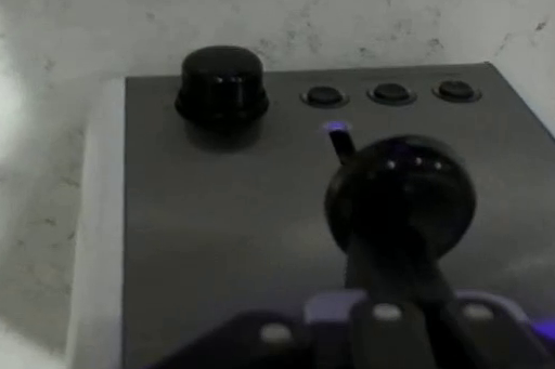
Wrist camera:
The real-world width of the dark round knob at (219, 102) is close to 1.0 in.
